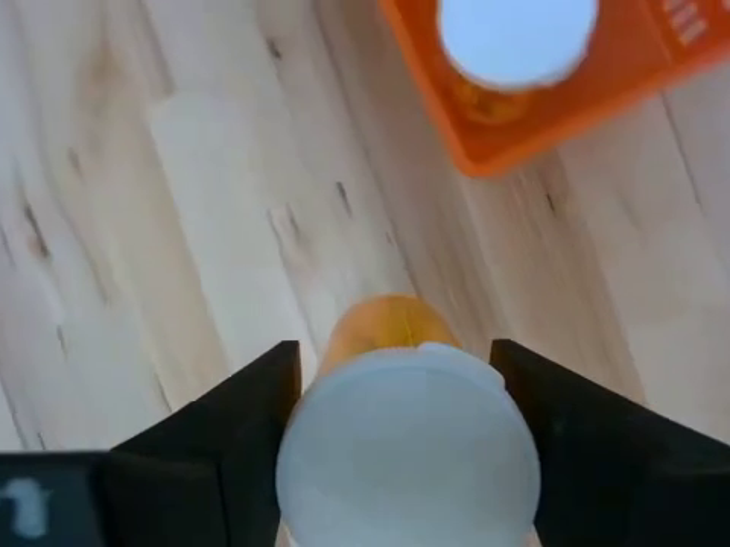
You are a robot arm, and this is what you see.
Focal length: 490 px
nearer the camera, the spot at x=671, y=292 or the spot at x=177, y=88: the spot at x=671, y=292
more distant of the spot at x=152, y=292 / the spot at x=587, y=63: the spot at x=152, y=292
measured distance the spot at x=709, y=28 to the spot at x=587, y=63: 4.2cm
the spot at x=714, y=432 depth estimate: 20.4cm
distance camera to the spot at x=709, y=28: 17.9cm
